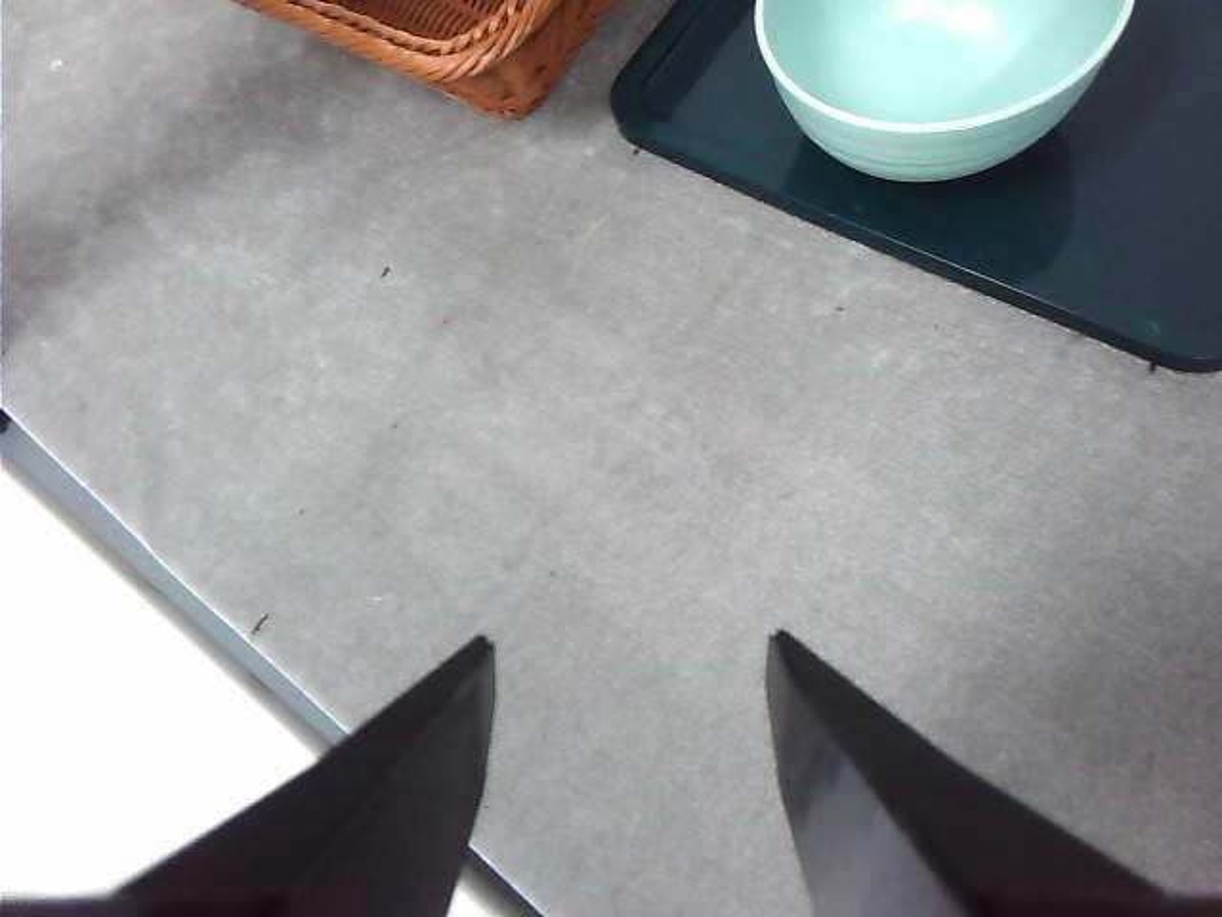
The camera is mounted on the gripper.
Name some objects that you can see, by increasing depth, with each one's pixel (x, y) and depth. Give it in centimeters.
- black tray: [1108, 228], 30.0 cm
- mint green bowl: [907, 90], 34.1 cm

